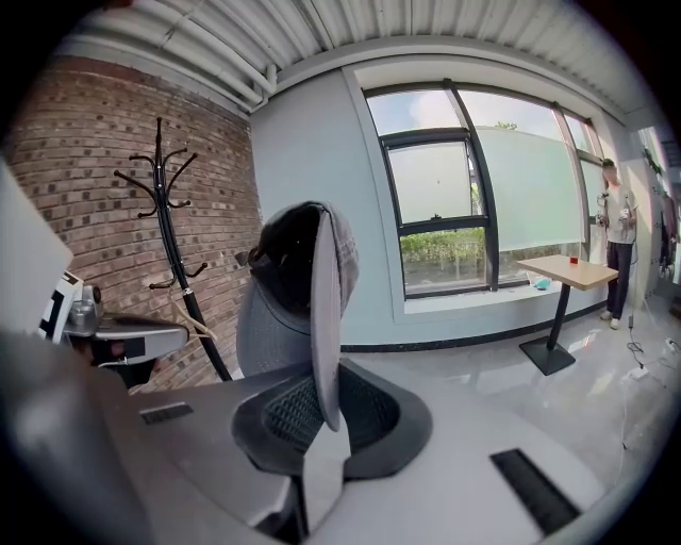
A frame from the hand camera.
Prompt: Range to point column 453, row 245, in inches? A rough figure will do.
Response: ~53 inches.

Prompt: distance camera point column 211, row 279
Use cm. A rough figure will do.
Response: ~90 centimeters.

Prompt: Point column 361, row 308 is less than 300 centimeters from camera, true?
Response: Yes.

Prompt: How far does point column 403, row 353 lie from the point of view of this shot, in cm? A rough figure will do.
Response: ~130 centimeters.

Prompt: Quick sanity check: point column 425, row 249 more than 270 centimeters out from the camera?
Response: No.

